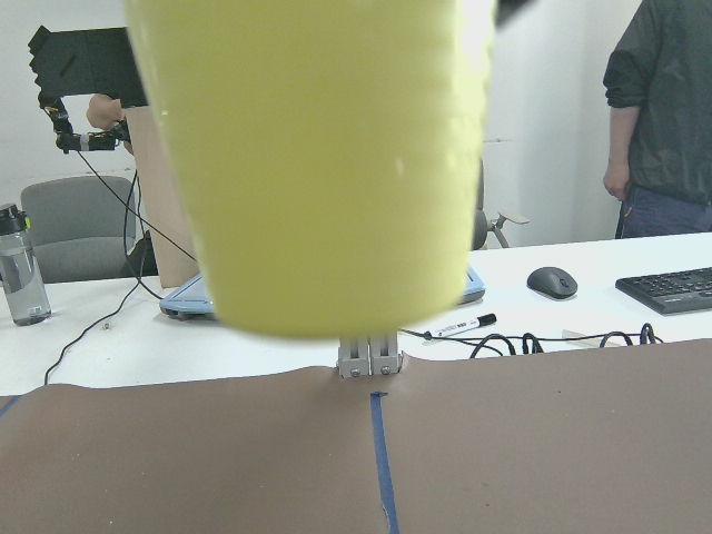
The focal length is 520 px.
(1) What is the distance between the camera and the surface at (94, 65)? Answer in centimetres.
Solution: 103.8 cm
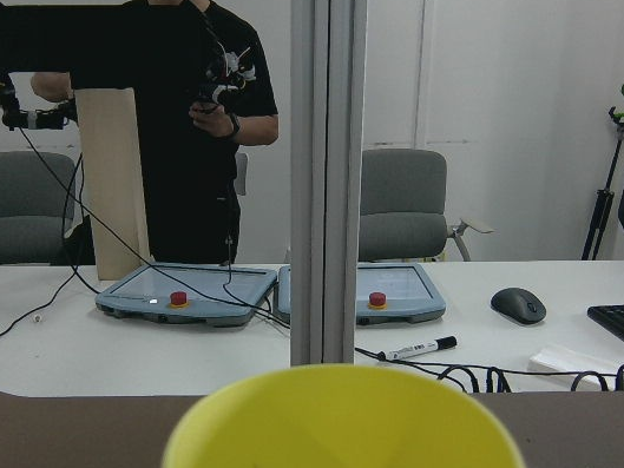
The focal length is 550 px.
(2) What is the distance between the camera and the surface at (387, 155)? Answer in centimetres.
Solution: 216.8 cm
